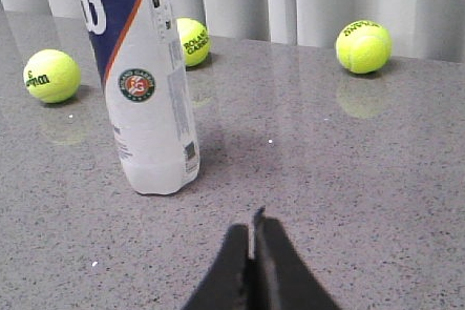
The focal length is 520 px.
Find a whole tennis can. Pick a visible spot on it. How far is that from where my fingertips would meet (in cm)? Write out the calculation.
Where the fingertips would meet: pixel (258, 260), depth ≈ 11.7 cm
Whole tennis can: pixel (141, 79), depth ≈ 41.0 cm
Forward = object depth - fingertip depth = 41.0 - 11.7 = 29.3 cm
Right of the fingertips ≈ -8.6 cm
Down from the fingertips ≈ -6.3 cm
Total distance = sqrt(forward^2 + right^2 + down^2) = sqrt(29.3^2 + (-8.6)^2 + (-6.3)^2) = 31.2 cm
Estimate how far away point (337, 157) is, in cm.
51.0
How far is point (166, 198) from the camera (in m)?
0.476
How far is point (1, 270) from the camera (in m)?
0.414
